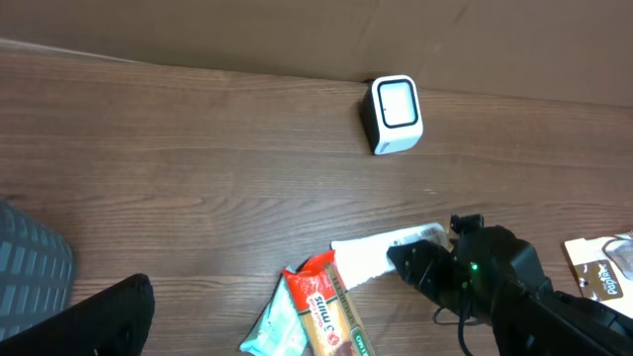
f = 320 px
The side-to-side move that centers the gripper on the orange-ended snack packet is 0.008 m to the right.
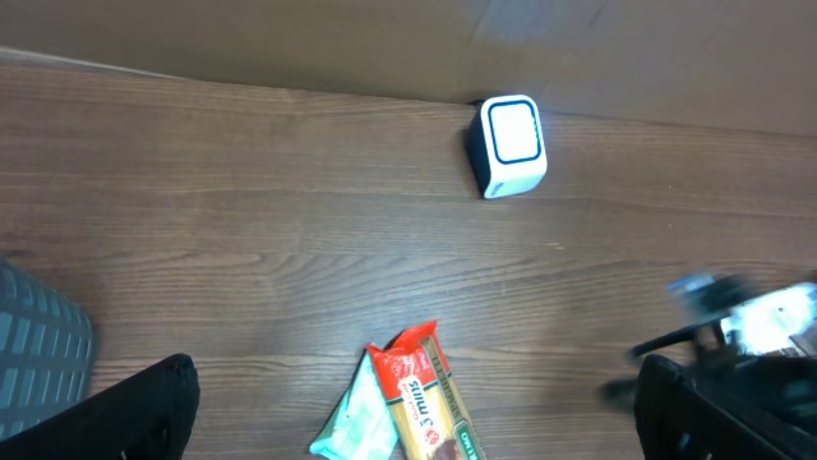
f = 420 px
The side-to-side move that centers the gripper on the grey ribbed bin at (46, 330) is 0.304 m to the left.
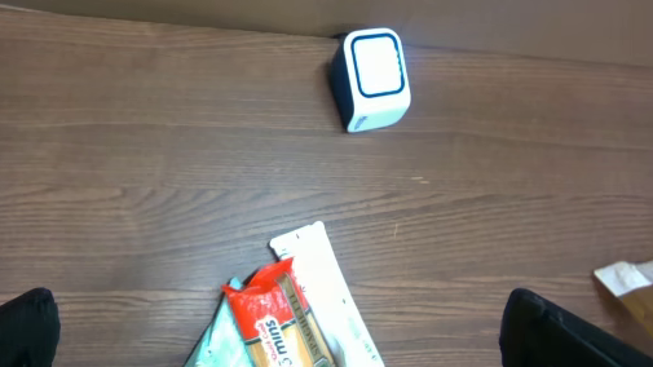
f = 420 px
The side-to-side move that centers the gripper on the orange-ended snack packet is 0.014 m to the right.
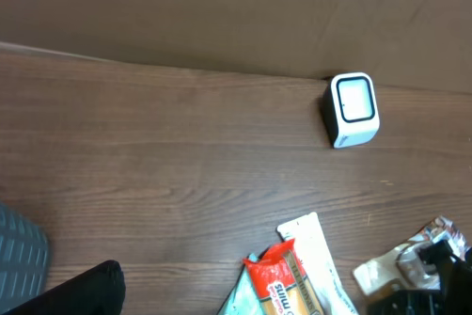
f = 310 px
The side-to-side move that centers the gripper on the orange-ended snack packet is 0.014 m to the right.
